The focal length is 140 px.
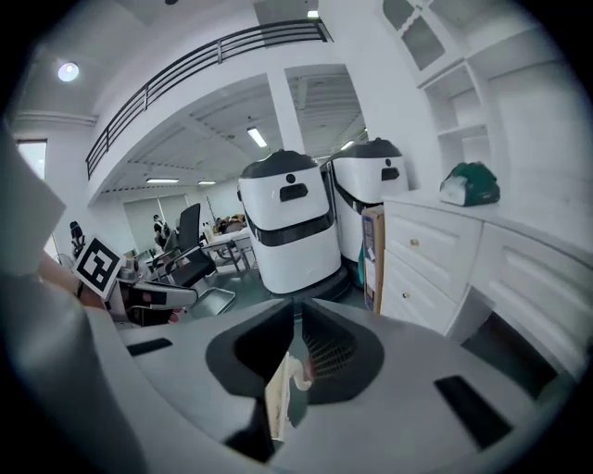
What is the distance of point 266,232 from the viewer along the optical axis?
0.792m

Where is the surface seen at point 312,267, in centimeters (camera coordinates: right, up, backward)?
(9.1, -22.8, -88.8)

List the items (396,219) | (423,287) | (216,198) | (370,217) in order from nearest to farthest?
(423,287) < (396,219) < (370,217) < (216,198)

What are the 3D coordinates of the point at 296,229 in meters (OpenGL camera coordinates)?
(-0.015, 0.017, -0.815)

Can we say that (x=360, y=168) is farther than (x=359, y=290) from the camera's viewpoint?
No

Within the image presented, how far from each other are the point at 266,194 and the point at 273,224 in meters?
0.169

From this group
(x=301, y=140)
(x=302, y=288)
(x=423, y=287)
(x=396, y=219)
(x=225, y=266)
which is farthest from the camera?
(x=225, y=266)

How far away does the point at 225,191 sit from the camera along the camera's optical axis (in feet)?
20.660

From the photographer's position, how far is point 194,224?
3.571 feet

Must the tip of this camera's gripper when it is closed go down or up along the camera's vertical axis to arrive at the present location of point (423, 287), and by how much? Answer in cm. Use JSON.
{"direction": "down", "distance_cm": 13.1}

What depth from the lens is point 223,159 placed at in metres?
4.283

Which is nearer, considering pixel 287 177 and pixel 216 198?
pixel 287 177

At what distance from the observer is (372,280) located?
2.362 ft

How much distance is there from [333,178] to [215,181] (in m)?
6.917

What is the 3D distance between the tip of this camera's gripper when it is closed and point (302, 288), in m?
0.864

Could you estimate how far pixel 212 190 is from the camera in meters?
6.116

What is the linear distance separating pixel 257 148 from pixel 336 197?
4429 millimetres

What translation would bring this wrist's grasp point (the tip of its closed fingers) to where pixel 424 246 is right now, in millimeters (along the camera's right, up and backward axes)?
(391, 8, -233)

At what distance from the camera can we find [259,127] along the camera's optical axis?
2865 millimetres

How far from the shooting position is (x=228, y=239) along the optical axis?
177.0cm

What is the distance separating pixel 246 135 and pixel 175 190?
15.274ft

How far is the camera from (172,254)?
3.935 feet

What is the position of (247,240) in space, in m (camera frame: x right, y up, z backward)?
(-0.650, -0.105, -1.726)

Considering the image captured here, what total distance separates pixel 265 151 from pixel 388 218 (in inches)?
213.83

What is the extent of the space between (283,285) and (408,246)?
72.1cm

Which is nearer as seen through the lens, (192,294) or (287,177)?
(192,294)

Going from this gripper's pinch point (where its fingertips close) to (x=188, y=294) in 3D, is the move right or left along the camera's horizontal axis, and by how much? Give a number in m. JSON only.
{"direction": "left", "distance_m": 0.152}
